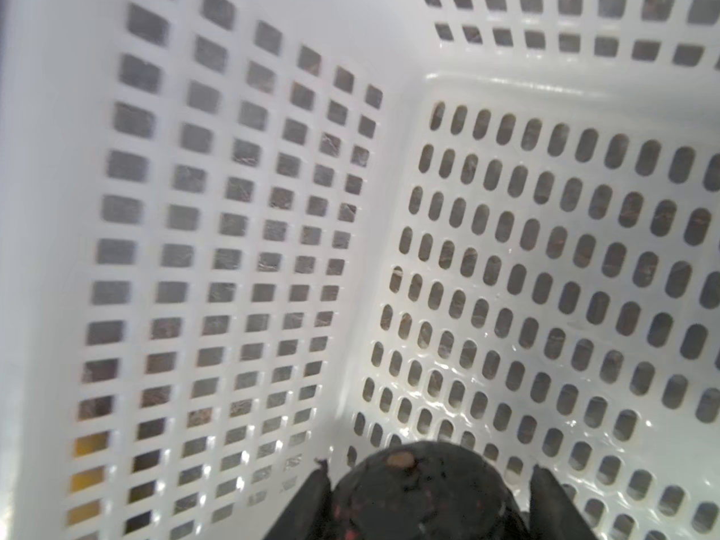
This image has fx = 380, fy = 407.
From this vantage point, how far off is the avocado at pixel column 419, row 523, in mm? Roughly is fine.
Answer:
72
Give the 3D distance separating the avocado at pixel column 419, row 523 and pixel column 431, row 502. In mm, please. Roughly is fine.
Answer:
5
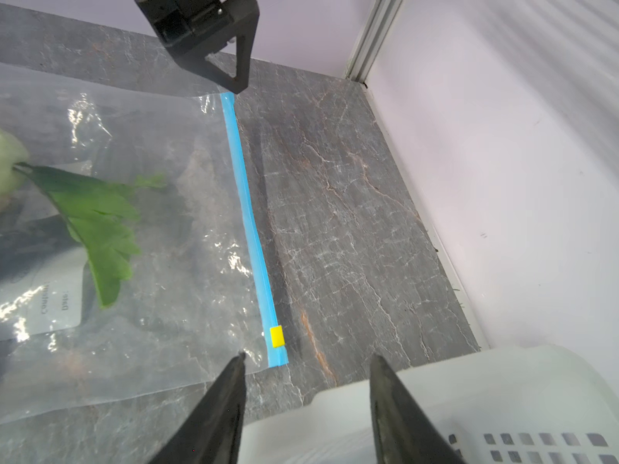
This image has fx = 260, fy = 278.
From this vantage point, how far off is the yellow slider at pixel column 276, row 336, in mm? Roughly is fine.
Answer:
215
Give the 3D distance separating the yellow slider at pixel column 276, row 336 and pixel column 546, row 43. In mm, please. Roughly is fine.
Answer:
380
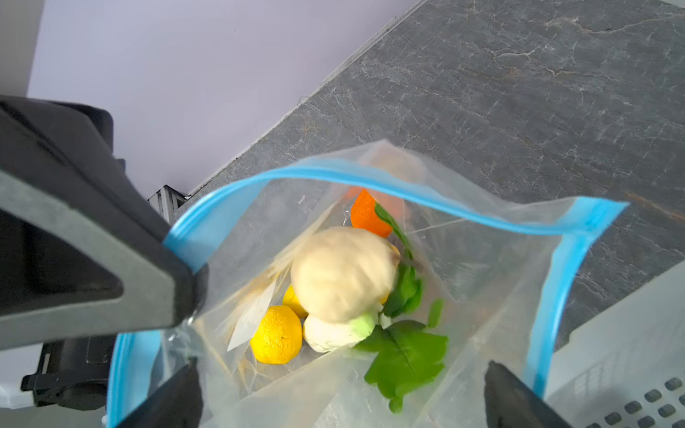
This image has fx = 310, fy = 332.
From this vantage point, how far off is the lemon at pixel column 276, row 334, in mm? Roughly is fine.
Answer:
306
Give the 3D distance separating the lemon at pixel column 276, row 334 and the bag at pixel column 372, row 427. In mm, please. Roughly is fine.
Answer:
122
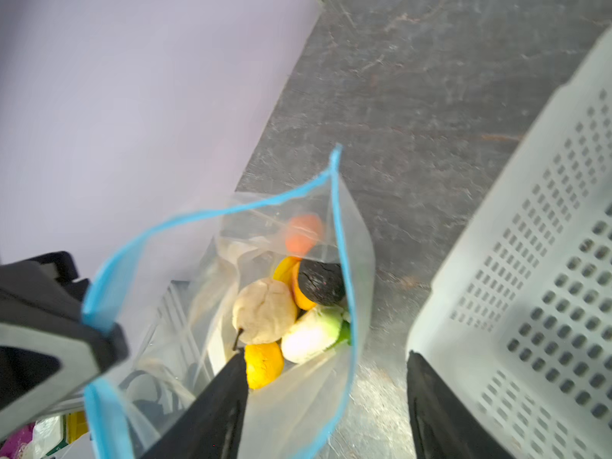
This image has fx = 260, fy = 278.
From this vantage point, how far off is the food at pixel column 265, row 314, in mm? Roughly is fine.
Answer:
285
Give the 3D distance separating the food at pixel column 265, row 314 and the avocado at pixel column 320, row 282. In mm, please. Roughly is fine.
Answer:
71
